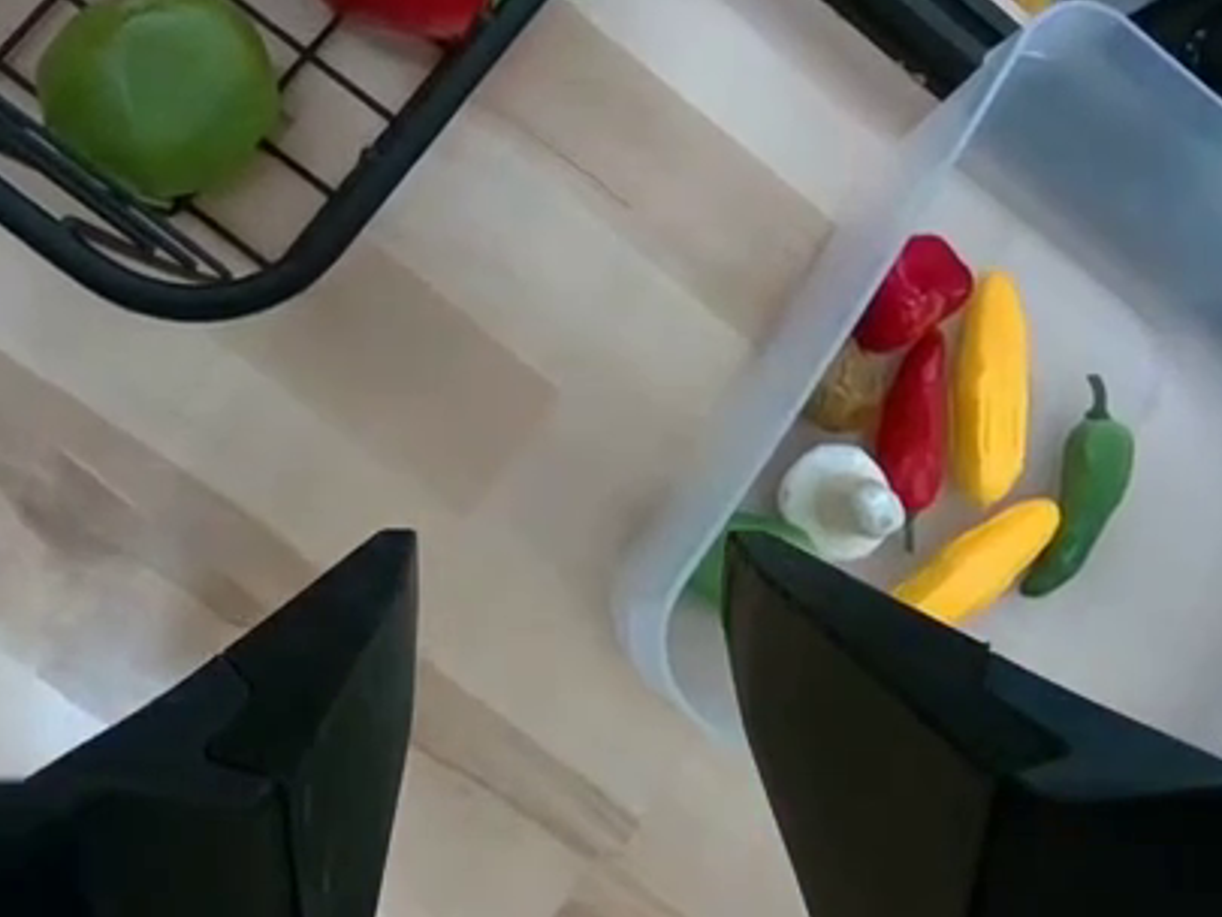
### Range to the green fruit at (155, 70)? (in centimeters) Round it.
Roughly 21 centimeters.

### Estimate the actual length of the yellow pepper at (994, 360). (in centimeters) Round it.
It measures roughly 6 centimeters.

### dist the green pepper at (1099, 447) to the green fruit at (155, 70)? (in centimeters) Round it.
I'd say 26 centimeters.

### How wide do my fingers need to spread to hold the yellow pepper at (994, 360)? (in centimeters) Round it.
2 centimeters wide.

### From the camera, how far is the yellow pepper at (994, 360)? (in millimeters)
The camera is 263 millimeters from the yellow pepper at (994, 360).

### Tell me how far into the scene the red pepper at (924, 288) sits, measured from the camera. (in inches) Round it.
10 inches or so.

